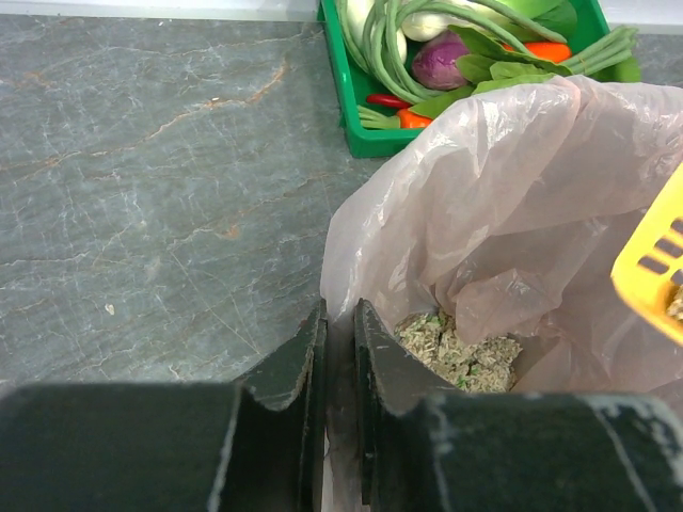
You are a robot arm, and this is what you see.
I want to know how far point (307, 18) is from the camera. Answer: around 20.2 in
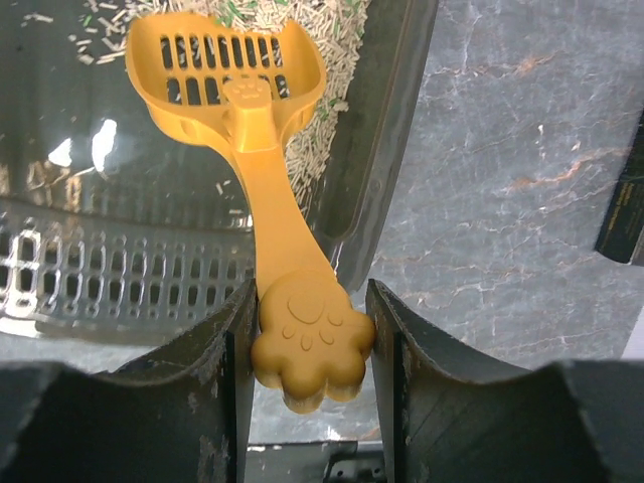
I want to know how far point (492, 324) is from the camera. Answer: around 15.5 in
